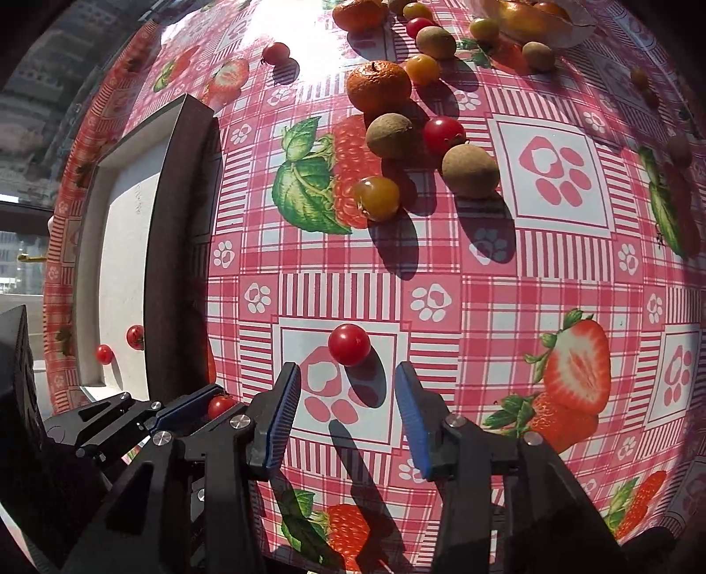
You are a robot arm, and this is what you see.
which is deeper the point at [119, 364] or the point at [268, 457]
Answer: The point at [119, 364]
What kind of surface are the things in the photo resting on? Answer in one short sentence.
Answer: They are on a table covered with a pink and white patterned cloth.
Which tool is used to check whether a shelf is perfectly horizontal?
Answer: A spirit level
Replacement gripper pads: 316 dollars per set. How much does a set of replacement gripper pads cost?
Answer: 316 dollars
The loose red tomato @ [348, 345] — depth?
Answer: Roughly 12.3 cm
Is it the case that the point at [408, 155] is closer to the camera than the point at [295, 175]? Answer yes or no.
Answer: Yes
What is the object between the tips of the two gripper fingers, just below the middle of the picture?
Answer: A small red tomato
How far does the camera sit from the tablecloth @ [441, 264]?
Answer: Roughly 12.5 cm
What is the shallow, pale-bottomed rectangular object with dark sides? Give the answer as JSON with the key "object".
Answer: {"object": "tray"}
